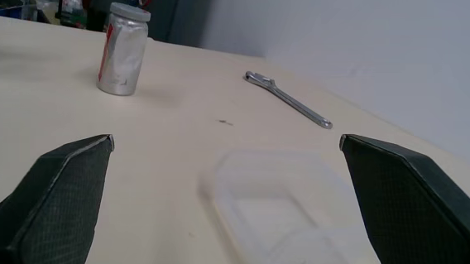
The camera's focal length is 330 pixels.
<question>Which half of the photo, right or left, would you crop off to get rid of the lid?</question>
<answer>left</answer>
<question>To hide the jar, which half of the photo should you cover, the left or right?</question>
<answer>left</answer>
